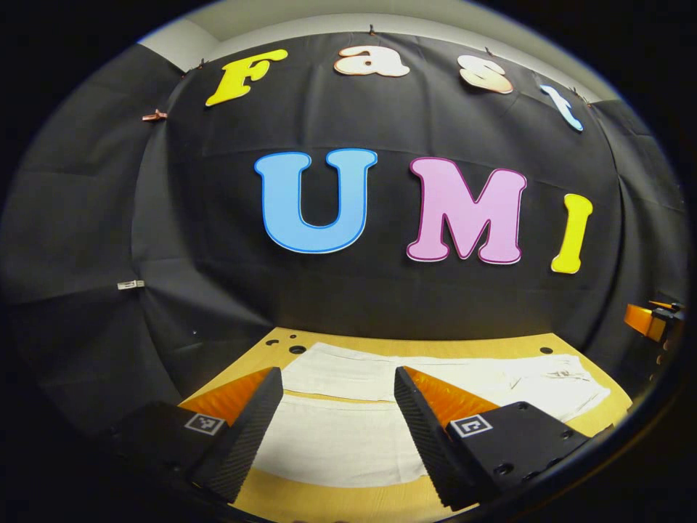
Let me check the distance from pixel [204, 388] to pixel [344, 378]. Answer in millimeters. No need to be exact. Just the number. 357
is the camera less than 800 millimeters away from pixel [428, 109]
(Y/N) Y
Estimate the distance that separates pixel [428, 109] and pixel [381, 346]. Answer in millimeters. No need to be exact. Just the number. 805
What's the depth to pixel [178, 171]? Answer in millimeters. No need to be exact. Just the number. 592
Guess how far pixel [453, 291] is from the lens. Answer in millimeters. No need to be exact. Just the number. 613
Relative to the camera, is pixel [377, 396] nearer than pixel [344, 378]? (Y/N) Y
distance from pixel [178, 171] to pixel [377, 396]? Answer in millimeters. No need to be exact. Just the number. 975
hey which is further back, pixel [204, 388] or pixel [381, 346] pixel [381, 346]
